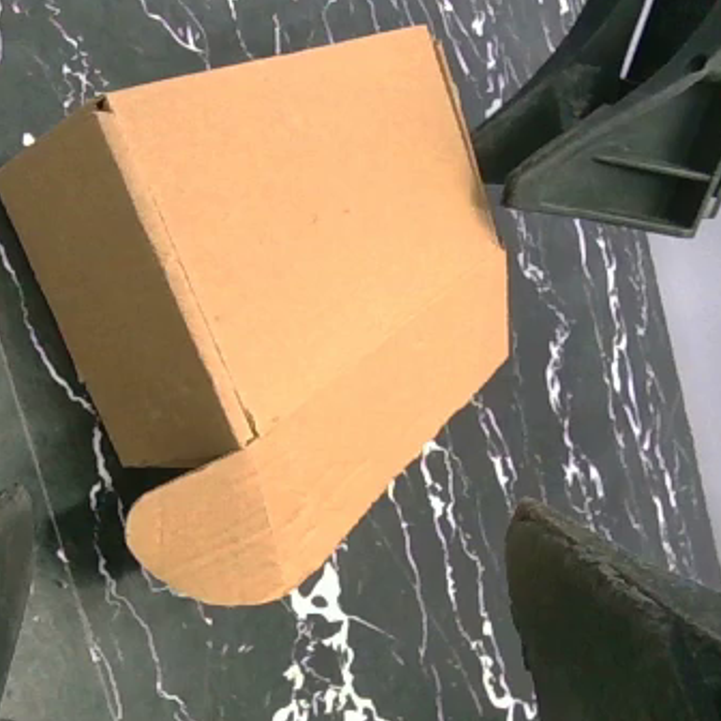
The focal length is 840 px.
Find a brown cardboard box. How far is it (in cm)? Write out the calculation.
Position in the image: (262, 247)
Edges: (202, 74), (364, 513)
Size in pixels = sqrt((364 - 202)^2 + (513 - 74)^2) = 468 px
Physical size ≈ 13.4 cm
Distance = focal length * physical size / size in pixels = 840 * 13.4 / 468 = 24.1 cm
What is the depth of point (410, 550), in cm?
35.9
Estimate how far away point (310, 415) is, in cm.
23.9
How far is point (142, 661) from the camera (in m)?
0.247
